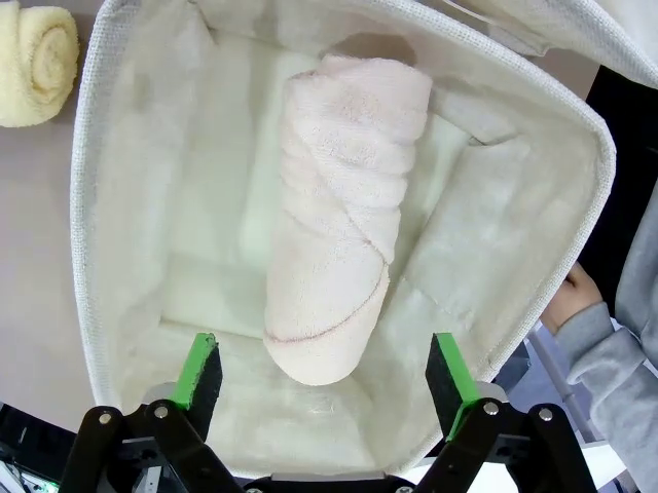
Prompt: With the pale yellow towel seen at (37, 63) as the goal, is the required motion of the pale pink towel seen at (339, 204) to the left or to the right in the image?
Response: left

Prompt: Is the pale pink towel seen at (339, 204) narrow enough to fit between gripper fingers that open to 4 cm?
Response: no

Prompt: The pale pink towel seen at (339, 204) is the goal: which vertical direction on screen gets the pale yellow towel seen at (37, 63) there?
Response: down

